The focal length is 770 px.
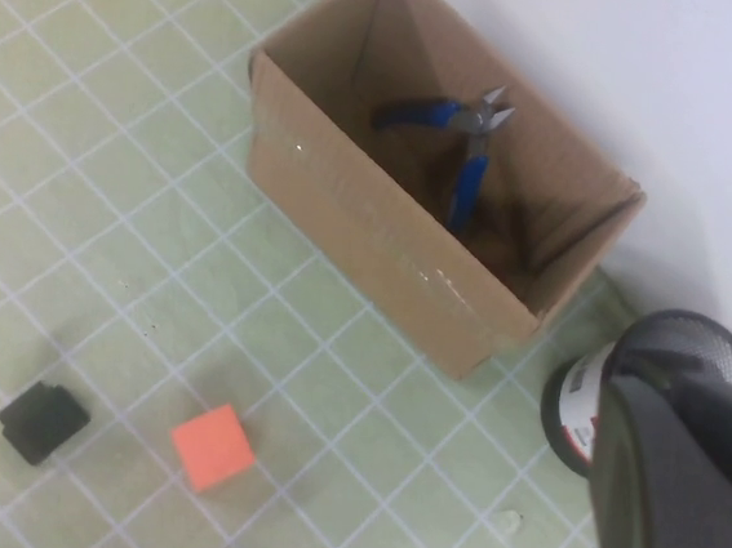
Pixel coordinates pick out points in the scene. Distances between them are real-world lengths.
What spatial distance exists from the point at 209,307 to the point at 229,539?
14.0cm

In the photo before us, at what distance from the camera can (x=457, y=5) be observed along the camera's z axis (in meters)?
0.52

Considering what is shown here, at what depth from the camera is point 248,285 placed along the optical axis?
49.8 centimetres

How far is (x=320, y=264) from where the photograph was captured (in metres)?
0.52

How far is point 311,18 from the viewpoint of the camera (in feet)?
1.38

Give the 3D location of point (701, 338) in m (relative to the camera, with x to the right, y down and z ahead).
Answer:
(0.192, 0.037, 0.449)

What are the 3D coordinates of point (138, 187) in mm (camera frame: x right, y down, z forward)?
(-147, -56, 503)

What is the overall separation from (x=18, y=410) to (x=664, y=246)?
1.306 feet

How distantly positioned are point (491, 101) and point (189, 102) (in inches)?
8.17

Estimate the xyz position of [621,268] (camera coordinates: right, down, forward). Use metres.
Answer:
(0.179, -0.004, 0.546)

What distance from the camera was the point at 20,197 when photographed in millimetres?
483

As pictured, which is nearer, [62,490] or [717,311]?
[62,490]

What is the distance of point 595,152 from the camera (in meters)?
0.44

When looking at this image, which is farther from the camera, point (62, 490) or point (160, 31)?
point (160, 31)

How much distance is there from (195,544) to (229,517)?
2.3cm

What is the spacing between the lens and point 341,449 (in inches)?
18.77

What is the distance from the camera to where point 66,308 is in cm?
46.7

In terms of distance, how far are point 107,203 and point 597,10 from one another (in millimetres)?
315

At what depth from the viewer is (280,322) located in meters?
0.49

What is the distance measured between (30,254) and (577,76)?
13.75 inches
